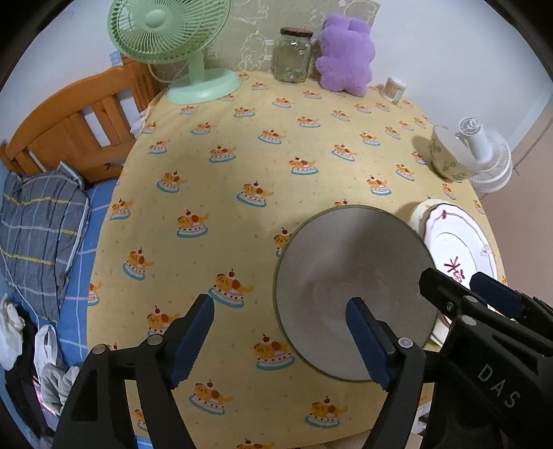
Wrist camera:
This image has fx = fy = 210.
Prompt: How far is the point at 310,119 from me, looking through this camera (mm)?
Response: 334 millimeters

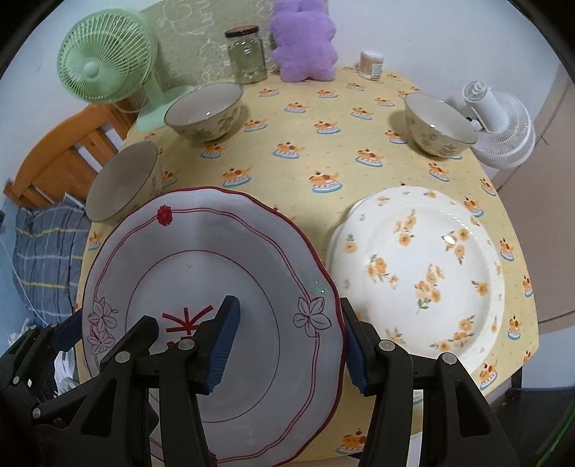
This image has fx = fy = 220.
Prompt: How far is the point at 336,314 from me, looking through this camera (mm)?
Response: 94 millimeters

